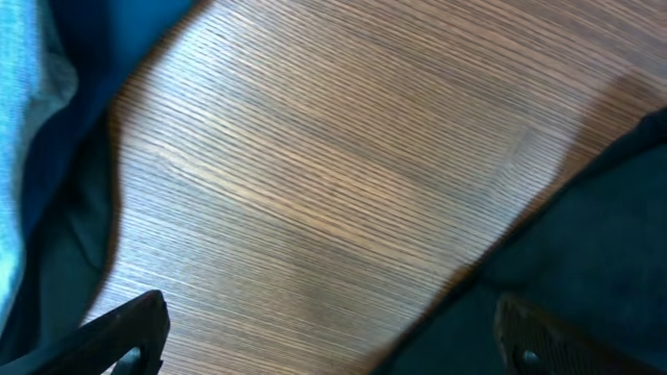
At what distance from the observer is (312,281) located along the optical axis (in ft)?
0.62

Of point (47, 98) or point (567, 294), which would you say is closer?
point (47, 98)

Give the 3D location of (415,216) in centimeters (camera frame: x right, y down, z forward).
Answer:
(4.3, 1.5, 18.2)

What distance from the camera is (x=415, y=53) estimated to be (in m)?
0.16

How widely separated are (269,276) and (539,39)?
183 millimetres

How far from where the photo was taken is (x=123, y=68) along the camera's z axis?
149 millimetres

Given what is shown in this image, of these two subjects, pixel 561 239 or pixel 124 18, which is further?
pixel 561 239

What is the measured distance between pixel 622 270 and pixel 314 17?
22.3cm

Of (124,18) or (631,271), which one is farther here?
(631,271)

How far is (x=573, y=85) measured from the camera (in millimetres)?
169

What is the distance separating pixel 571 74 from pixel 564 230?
8.4cm

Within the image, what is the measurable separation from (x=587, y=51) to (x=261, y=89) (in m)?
0.16

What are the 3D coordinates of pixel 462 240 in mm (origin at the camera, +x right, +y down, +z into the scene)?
(71, 29, 187)

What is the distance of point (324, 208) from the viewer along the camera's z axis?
17.9 centimetres

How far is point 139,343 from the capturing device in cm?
8.1

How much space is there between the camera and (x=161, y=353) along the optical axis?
9.2cm

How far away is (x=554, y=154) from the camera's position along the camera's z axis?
177 mm

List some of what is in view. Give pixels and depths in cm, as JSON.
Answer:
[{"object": "clothes", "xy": [603, 240], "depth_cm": 19.1}, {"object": "blue garment", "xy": [63, 135], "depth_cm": 14.7}]
